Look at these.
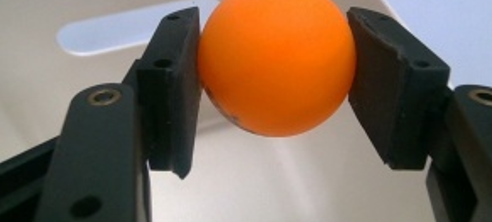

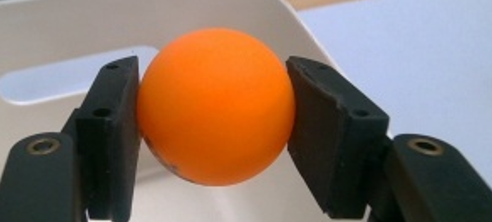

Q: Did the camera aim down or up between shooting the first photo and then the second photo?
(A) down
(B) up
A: (B) up
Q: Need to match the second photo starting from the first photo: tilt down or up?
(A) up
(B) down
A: (A) up
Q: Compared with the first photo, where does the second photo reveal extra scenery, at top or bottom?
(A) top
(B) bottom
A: (A) top
